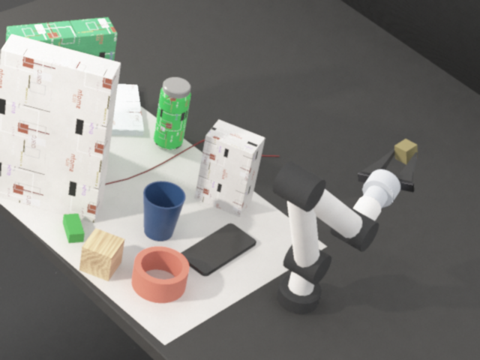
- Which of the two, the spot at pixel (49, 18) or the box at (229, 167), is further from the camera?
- The spot at pixel (49, 18).
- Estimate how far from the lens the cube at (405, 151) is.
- 8.9 ft.
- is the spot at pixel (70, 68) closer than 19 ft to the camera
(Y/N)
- Y.
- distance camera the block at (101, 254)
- 8.3 ft.
